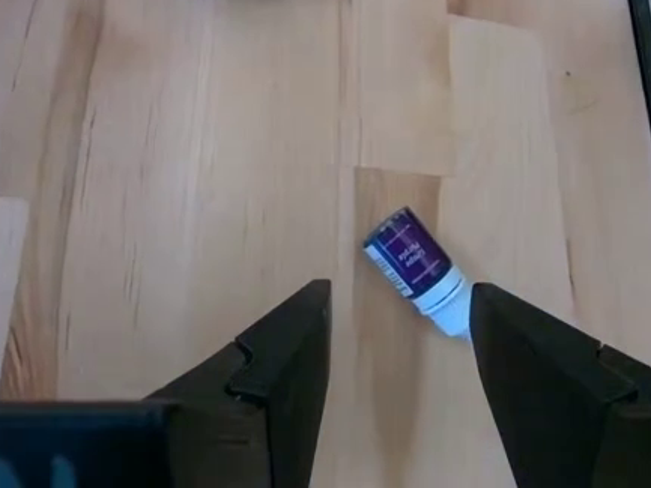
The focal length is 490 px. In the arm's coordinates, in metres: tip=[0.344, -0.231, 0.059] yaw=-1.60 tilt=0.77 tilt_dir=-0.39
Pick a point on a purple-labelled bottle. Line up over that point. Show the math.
Purple-labelled bottle: pixel (411, 266)
Where the gripper would land: (353, 333)
Offset right in the picture ≈ 0.012 m
Offset up in the picture ≈ 0.017 m
Picture right, in the arm's axes = (cos(yaw), sin(yaw)) = (cos(-1.60), sin(-1.60)) = (-0.029, -1.000)
Picture up, in the arm's axes = (-sin(yaw), cos(yaw)) = (1.000, -0.029)
Move = offset right × picture right + offset up × picture up = 0.012 × (-0.029, -1.000) + 0.017 × (1.000, -0.029) = (0.017, -0.012) m
New position = tip + move = (0.344, -0.231) + (0.017, -0.012) = (0.361, -0.243) m
Distance to move = √(0.017² + (-0.012)²) = 0.021 m
Lined up before the move (within 0.02 m)? 0.021 ≥ 0.02, so no
